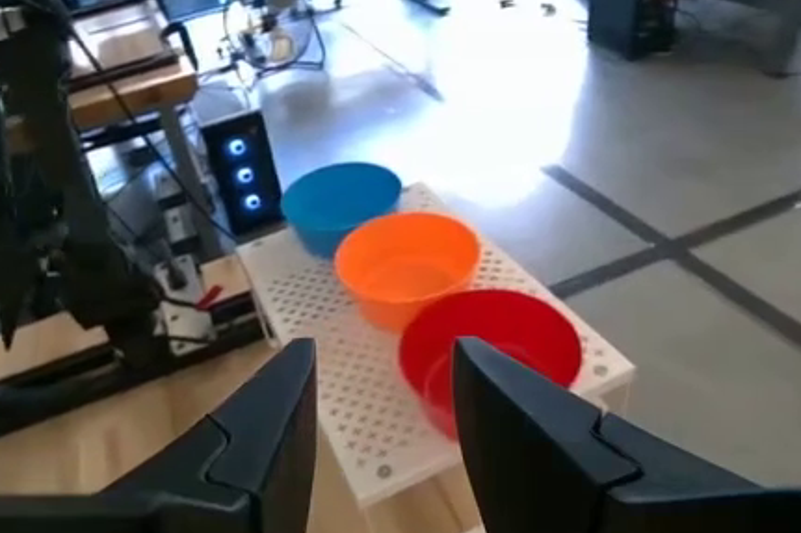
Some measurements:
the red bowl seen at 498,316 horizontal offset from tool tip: Right by 0.105 metres
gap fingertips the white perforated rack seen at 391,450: 0.313 metres
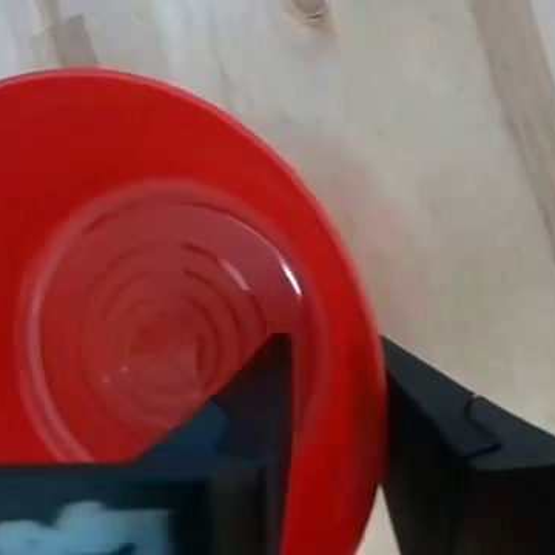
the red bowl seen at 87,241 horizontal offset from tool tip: Left by 0.064 metres
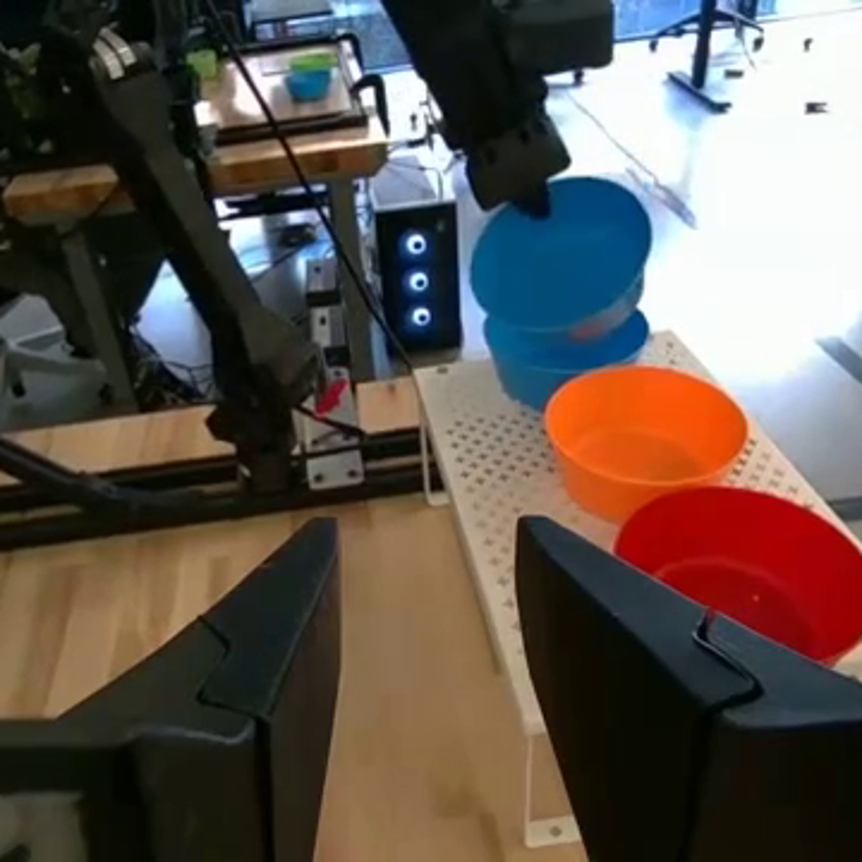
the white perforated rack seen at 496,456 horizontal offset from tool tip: Right by 0.074 metres
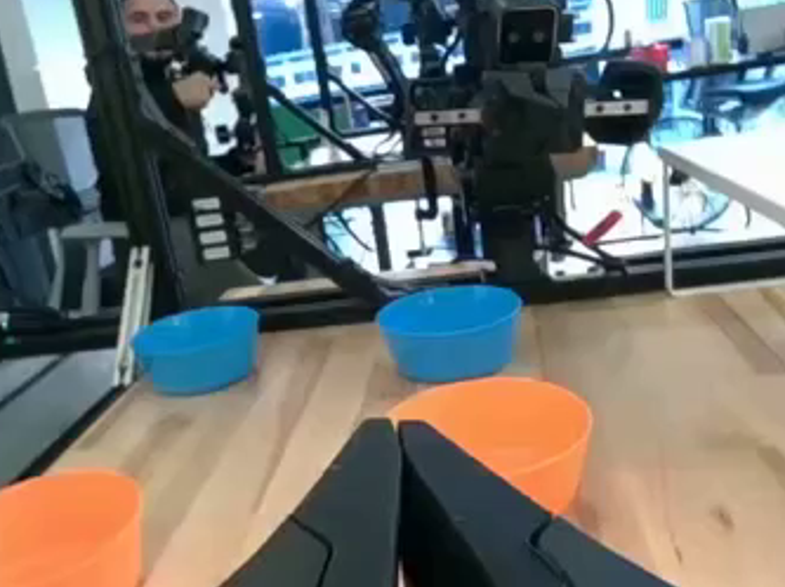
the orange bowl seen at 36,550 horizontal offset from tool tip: Left by 0.189 metres
